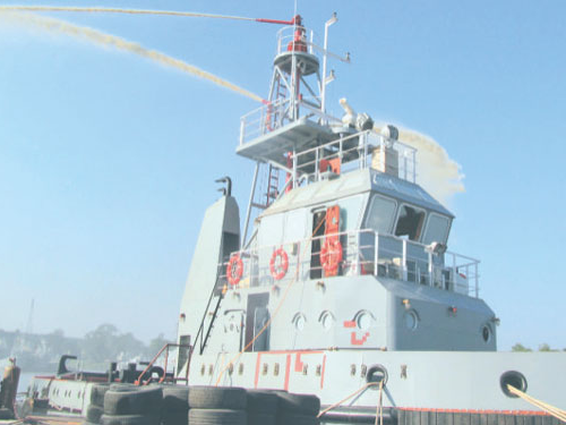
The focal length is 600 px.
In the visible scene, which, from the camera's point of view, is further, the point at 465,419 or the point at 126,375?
the point at 126,375

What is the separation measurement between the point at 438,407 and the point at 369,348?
2.09 meters

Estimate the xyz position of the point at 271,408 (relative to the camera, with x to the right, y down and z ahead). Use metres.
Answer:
(-0.20, 3.24, 9.91)

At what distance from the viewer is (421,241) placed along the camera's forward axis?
1507 cm

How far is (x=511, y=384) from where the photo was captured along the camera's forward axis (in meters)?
9.58

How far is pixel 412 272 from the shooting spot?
43.1ft

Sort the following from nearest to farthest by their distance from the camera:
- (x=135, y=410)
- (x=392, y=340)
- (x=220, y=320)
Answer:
(x=135, y=410) < (x=392, y=340) < (x=220, y=320)

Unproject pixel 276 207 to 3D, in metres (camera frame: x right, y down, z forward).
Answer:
(-0.17, -0.12, 16.09)

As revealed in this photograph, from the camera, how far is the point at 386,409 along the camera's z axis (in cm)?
1036

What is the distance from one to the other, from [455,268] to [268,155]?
709cm

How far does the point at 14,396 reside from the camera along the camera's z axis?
44.8 feet

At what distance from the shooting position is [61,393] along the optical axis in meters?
17.5

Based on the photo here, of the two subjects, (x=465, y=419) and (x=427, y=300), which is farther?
(x=427, y=300)

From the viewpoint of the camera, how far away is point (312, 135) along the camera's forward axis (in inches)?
681

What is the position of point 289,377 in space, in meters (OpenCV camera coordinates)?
(0.13, 3.32, 12.01)

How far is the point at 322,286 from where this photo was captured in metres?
12.8

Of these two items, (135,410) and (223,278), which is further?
(223,278)

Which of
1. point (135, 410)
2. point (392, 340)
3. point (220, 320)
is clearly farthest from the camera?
point (220, 320)

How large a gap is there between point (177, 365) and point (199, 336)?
1.33 metres

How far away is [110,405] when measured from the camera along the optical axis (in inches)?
371

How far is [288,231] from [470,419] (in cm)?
722

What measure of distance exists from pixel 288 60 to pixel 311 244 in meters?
8.23

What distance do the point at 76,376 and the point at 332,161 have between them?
10162 mm
